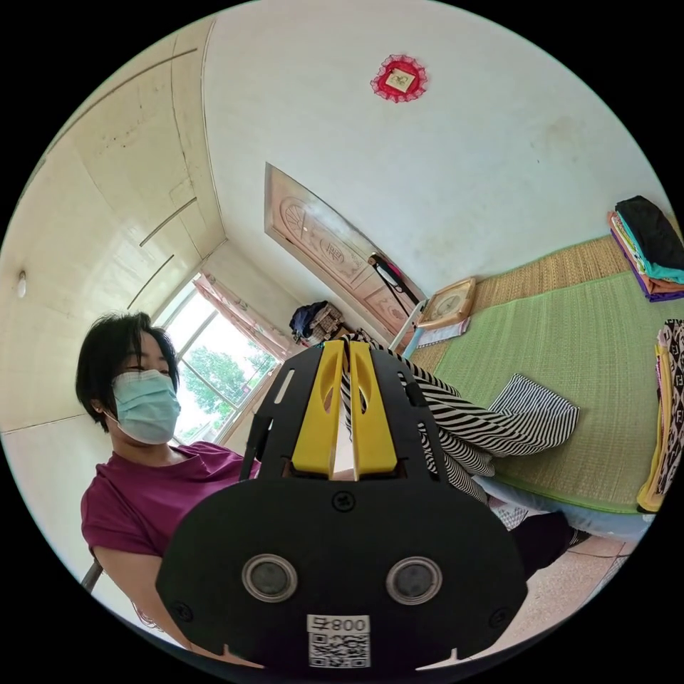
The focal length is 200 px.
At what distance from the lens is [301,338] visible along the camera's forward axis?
116.50 inches

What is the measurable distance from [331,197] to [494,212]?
116.8 centimetres

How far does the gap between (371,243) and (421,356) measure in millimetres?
1001

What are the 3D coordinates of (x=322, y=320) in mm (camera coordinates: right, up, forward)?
(-310, 369, 2709)

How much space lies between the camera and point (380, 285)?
192.0cm

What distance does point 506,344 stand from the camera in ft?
2.193

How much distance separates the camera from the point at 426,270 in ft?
4.471

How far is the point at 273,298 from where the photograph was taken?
342.7 centimetres

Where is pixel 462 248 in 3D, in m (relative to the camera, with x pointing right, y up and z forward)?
(0.730, 0.615, 1.020)

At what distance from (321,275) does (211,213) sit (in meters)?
2.120

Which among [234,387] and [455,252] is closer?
[455,252]

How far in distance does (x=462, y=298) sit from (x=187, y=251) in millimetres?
3796

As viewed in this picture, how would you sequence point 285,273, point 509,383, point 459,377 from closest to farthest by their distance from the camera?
point 509,383, point 459,377, point 285,273

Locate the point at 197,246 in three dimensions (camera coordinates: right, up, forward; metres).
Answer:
(-2.490, 1.707, 2.547)

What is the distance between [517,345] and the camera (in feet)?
2.020

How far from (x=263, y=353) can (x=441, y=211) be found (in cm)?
346.9

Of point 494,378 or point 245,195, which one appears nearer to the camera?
point 494,378

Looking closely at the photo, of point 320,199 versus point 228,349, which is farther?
point 228,349

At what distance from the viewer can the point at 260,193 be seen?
1.650 m

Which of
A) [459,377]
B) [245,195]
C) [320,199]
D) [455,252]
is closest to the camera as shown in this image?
[459,377]

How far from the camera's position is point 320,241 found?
75.79 inches

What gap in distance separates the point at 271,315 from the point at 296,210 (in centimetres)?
205.0

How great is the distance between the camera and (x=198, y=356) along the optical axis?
10.538 feet
